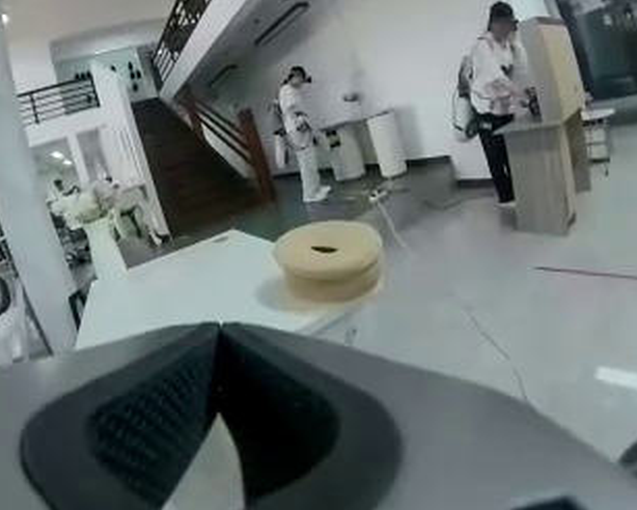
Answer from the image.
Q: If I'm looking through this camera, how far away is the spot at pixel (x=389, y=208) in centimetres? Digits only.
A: 277
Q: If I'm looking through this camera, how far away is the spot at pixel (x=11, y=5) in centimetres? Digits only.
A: 322
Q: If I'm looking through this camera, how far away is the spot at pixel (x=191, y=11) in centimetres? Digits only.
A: 378
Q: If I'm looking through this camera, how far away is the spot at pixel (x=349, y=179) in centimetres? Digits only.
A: 399
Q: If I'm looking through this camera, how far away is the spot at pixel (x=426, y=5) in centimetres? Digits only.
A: 256
